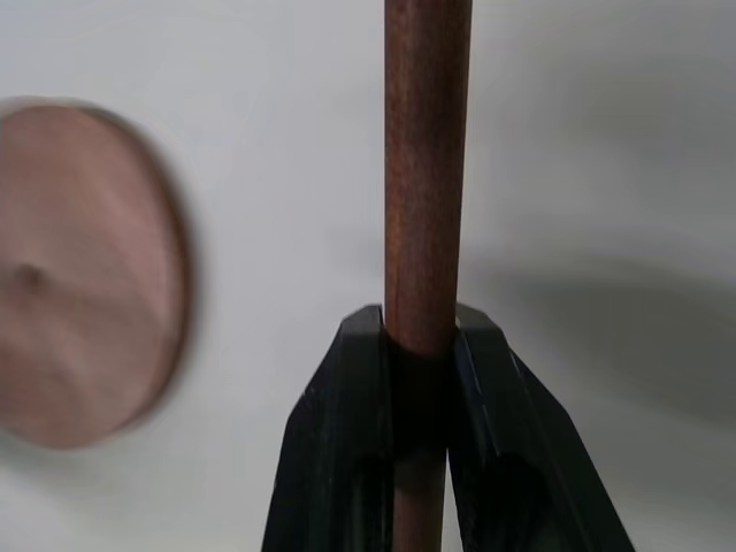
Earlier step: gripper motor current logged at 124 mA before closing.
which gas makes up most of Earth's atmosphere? Nitrogen
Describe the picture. A black two-finger gripper has a dark brown wooden stick between its fingers, with a blurry round brown disc off to the left against a whitish background.
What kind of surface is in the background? It's a plain whitish surface with some soft shadows on it.
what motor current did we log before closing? 124 mA
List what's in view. A brown wooden stick, a blurry round brown disc, and two black gripper fingers.
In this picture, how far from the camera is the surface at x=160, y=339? 0.171 m
